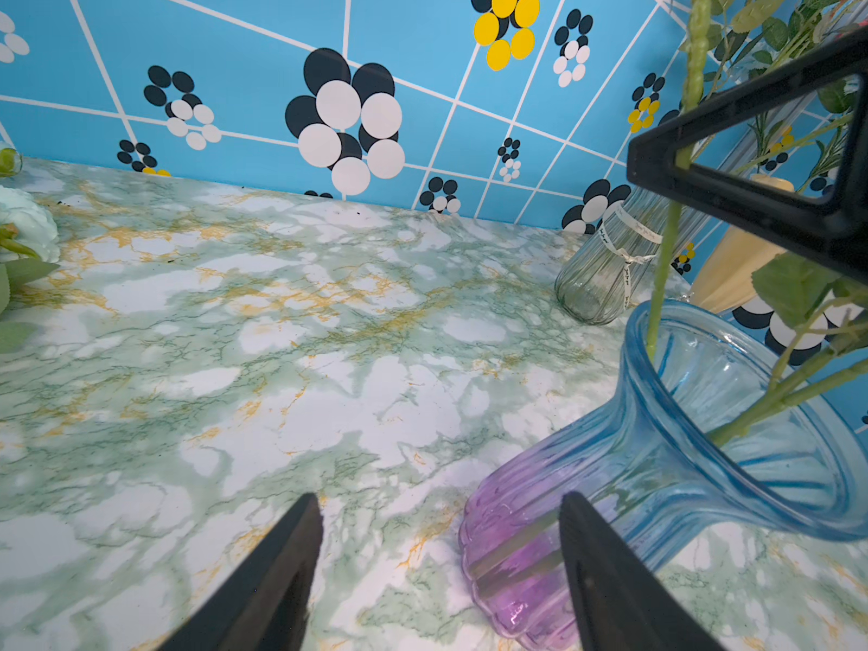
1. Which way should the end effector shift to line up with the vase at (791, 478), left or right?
Right, judging by the image.
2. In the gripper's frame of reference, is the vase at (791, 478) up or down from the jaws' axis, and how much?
Move 4.2 cm down.
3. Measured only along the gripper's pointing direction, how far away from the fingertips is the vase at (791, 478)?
About 4.3 cm.
